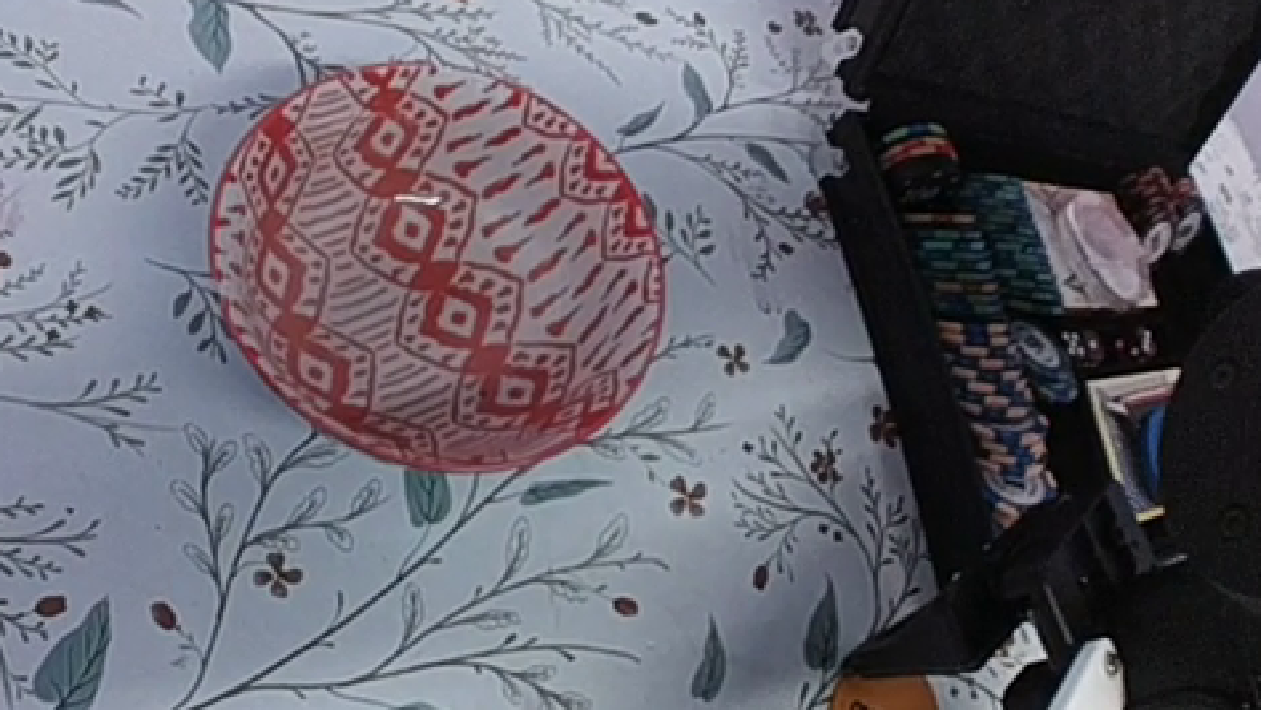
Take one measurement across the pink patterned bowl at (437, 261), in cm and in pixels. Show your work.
True size ≈ 11.6 cm
Edge pixels: (214, 268), (661, 268)
Apparent size = 661 - 214 = 447 px
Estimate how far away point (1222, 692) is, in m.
0.156
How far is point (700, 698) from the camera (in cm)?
26.2
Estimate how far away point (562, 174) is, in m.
0.256
